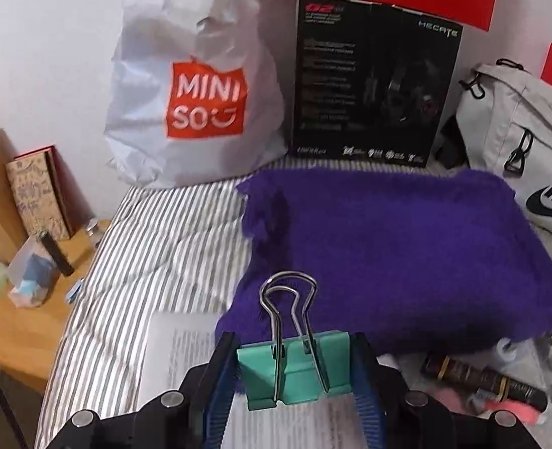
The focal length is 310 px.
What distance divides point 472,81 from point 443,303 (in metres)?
0.36

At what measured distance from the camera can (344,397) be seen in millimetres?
200

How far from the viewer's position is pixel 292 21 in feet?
1.11

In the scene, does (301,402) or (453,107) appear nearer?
(301,402)

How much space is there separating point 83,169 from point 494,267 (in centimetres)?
72.9

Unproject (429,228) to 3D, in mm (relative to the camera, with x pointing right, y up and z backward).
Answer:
(177, -1, -328)

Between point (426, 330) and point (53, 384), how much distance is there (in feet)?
1.06

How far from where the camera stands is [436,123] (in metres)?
0.38

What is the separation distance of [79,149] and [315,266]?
1.774 feet

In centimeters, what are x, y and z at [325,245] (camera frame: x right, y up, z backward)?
(5.0, -2.1, -30.8)

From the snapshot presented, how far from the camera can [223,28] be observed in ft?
0.77

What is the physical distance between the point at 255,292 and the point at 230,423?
0.330 feet

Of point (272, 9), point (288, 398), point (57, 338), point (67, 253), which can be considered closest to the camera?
point (288, 398)

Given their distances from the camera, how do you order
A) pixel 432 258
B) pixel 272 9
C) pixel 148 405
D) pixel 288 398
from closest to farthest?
pixel 148 405 < pixel 288 398 < pixel 432 258 < pixel 272 9

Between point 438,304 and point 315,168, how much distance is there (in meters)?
0.20

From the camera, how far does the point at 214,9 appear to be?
0.709ft

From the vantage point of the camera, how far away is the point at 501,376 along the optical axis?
179 mm

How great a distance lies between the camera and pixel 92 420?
0.195 ft

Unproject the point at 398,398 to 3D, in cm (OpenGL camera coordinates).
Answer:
(3.4, -4.7, -7.0)

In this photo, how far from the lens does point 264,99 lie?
0.33 meters

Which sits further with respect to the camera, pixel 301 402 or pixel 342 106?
pixel 342 106

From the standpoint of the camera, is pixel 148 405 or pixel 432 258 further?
pixel 432 258

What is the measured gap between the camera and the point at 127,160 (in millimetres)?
369
